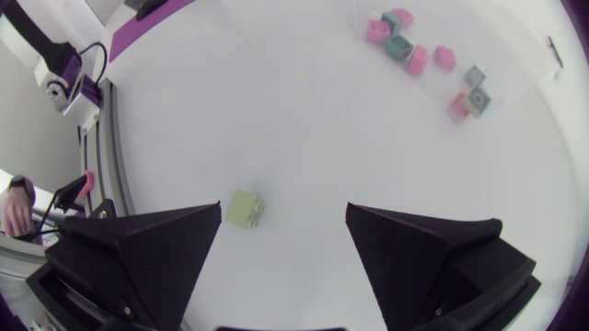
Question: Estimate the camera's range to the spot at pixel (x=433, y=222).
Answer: 2.0 inches

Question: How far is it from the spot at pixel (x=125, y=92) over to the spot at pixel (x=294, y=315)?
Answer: 17.7 inches

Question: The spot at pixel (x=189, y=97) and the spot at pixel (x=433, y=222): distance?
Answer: 12.0 inches

